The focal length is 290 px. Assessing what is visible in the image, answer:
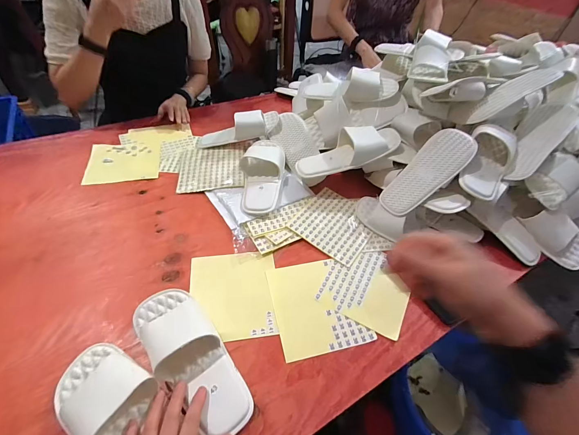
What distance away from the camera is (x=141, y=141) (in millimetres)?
812

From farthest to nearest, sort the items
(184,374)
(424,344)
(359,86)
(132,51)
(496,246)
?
(132,51)
(359,86)
(496,246)
(424,344)
(184,374)

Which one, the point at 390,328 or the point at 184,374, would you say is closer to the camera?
the point at 184,374

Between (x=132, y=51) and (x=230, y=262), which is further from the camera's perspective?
(x=132, y=51)

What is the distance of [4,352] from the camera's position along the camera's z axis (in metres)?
0.432

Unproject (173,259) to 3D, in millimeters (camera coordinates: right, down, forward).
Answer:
(-225, 82, 568)

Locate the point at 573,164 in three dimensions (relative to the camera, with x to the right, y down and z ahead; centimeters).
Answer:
(61.1, -11.3, 63.2)

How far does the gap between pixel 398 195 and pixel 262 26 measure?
3.197 ft

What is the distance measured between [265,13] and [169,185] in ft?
2.931

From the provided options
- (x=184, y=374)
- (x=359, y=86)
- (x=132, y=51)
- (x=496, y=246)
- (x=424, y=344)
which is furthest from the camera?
(x=132, y=51)

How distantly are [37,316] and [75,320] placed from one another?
5.8 centimetres

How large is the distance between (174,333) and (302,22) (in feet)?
5.211

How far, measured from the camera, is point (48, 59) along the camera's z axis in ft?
2.543

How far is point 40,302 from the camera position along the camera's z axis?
0.482 metres

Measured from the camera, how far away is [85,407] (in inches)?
14.27

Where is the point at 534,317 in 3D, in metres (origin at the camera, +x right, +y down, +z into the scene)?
(0.220, 0.090, 0.263)

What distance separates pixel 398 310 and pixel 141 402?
16.94 inches

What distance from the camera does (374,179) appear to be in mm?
741

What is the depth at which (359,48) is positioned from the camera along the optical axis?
3.972 ft

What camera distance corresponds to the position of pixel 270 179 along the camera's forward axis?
0.691 m

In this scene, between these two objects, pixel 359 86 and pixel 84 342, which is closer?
pixel 84 342

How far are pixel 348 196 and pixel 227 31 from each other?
0.871 metres

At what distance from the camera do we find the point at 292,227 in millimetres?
625
